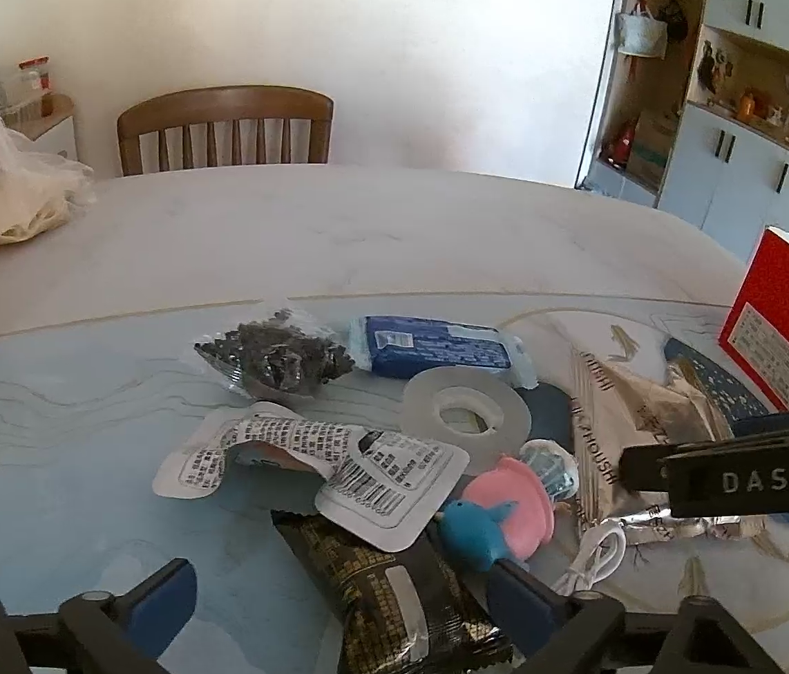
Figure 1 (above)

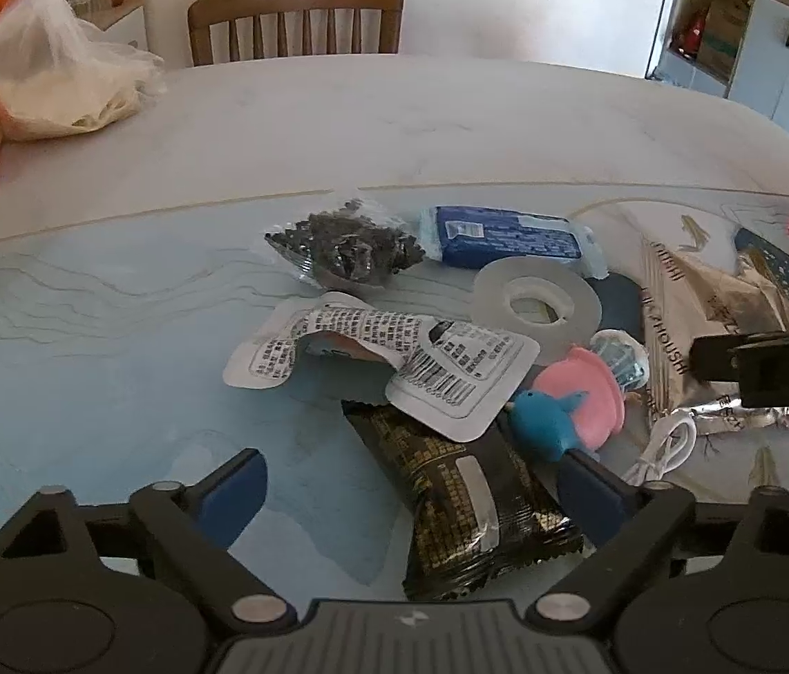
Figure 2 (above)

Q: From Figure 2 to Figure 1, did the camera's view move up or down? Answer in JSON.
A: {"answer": "up"}
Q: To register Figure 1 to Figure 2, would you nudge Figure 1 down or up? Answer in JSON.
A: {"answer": "up"}
